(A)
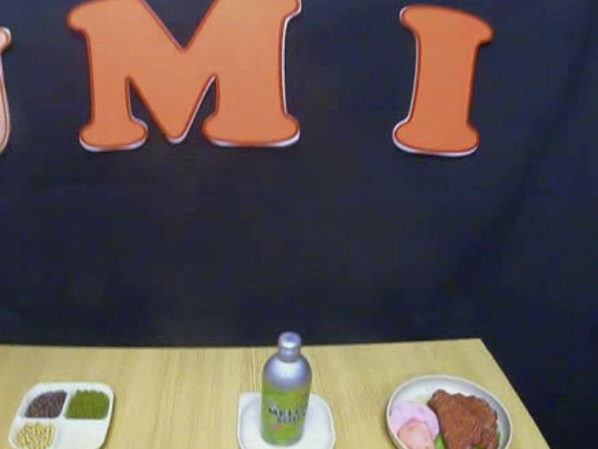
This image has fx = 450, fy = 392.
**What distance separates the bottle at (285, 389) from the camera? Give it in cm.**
47.9

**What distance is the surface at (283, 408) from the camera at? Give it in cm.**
48.9

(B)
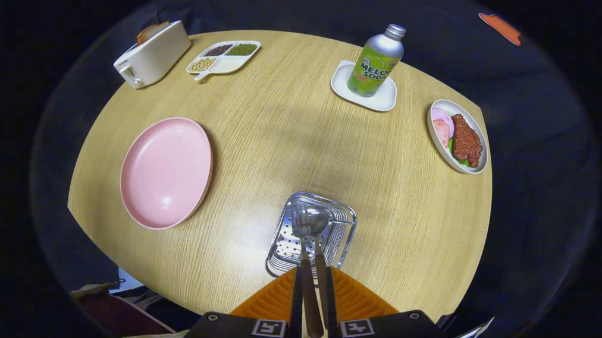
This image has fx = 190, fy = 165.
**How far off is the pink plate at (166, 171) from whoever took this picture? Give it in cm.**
28.1

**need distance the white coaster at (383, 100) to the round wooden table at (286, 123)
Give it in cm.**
20.4

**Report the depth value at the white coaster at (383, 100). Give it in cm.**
34.8

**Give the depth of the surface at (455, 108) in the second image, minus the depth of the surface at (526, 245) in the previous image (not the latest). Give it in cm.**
-44.4

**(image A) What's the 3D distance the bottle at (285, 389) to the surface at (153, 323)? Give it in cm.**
43.4

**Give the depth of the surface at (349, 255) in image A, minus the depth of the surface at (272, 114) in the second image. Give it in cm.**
45.7

